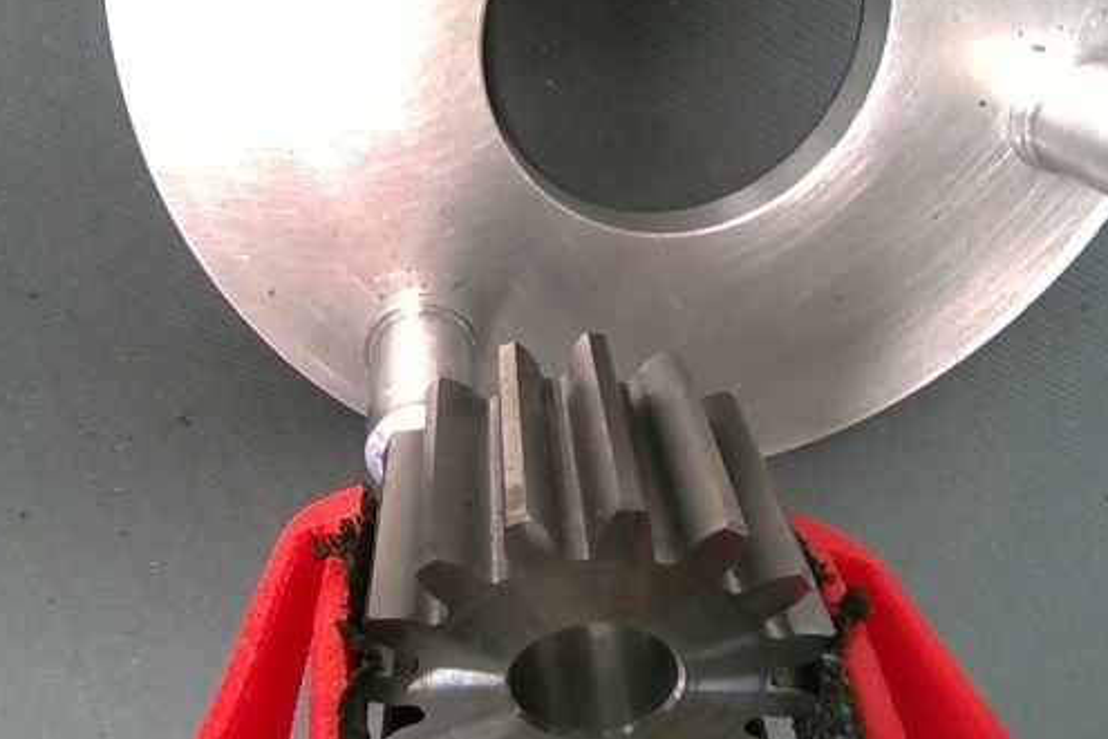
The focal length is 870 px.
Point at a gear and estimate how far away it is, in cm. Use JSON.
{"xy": [594, 605], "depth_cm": 7.2}
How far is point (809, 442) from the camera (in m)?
0.148
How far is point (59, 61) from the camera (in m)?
0.108
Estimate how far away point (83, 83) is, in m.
0.109
